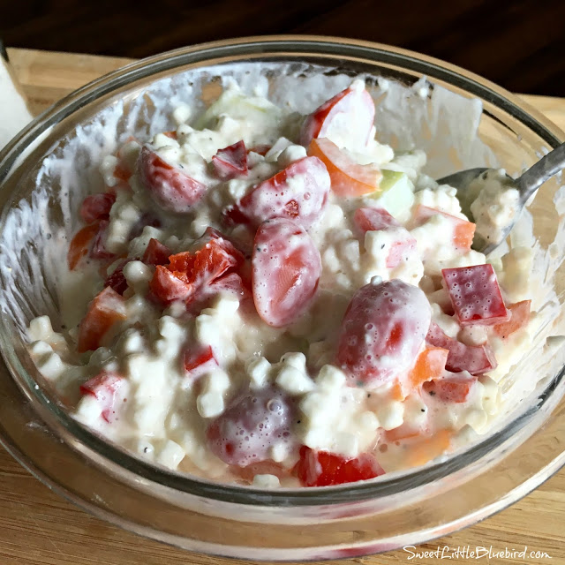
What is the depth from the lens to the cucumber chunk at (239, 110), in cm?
28.0
